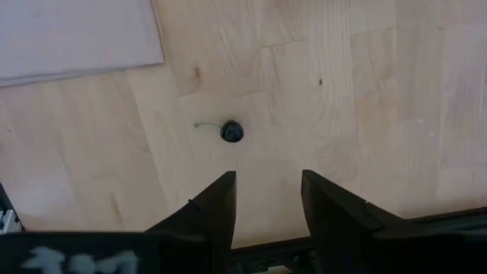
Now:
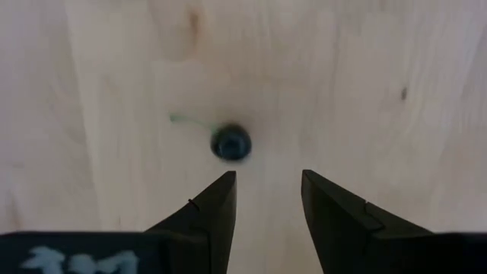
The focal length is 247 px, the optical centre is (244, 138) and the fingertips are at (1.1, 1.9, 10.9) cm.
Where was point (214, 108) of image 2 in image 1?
[218, 114]
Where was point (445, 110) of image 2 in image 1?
[347, 85]
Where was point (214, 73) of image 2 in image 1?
[213, 96]
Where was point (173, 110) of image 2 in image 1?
[194, 120]
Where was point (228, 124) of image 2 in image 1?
[227, 121]
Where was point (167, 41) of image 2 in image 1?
[184, 85]
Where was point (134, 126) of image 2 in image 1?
[175, 134]
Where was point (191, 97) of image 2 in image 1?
[204, 111]
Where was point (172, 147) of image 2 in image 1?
[199, 142]
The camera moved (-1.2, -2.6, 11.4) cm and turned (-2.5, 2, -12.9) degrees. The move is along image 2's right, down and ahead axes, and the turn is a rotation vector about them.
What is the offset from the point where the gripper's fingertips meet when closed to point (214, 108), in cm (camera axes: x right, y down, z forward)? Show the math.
In image 1: (218, 114)
Lens distortion: small
Without the rotation = (218, 114) rotated by (2.5, -2, 12.9) degrees = (216, 97)
Shift in y = 97 - 108 = -11 px
Pixels from centre = 97 - 138 = -41 px
Depth = (focal length * move down - pixels from centre * move ahead) / shift = (247 * (-2.6) - (-41) * 11.4) / (-11) = (-642.2 - (-467.4)) / (-11) = -174.8 / (-11) = 15.9 cm
Right of the camera = (x - centre x) * depth / focal length = (214 - 244) * 15.9 / 247 = -1.9 cm
Down from the camera = (y - centre y) * depth / focal length = (108 - 138) * 15.9 / 247 = -1.9 cm
From the fingertips = (right, down, depth) - fingertips = (-1.9, -1.9, 15.9) - (1.1, 1.9, 10.9) = (-3.0, -3.8, 5.0) cm
If I closed now, would that point be between the fingertips? no
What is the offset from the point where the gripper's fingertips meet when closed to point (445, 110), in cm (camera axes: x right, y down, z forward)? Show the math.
In image 1: (347, 85)
Lens distortion: small
Without the rotation = (347, 85) rotated by (2.5, -2, 12.9) degrees = (348, 98)
Shift in x = 348 - 445 = -97 px
Pixels from centre = 348 - 244 = 104 px
Depth = (focal length * move right - pixels from centre * move ahead) / shift = (247 * (-1.2) - 104 * 11.4) / (-97) = (-296.4 - 1185.6) / (-97) = -1482 / (-97) = 15.3 cm
Right of the camera ≈ 12.6 cm
Down from the camera ≈ -1.7 cm
From the fingertips = (right, down, depth) - fingertips = (12.6, -1.7, 15.3) - (1.1, 1.9, 10.9) = (11.5, -3.6, 4.4) cm
If I closed now, would that point be between the fingertips? no
